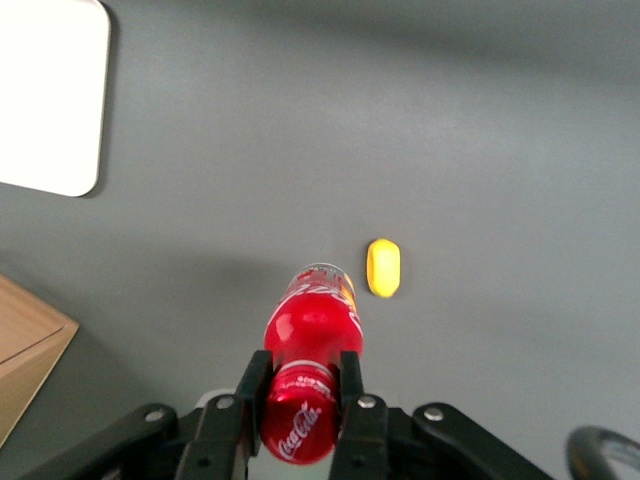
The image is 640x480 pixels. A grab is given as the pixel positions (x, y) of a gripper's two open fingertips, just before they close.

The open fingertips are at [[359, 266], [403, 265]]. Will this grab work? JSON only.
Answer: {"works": true}

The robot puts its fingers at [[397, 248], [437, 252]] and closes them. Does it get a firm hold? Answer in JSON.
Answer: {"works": false, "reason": "finger_hits_object"}

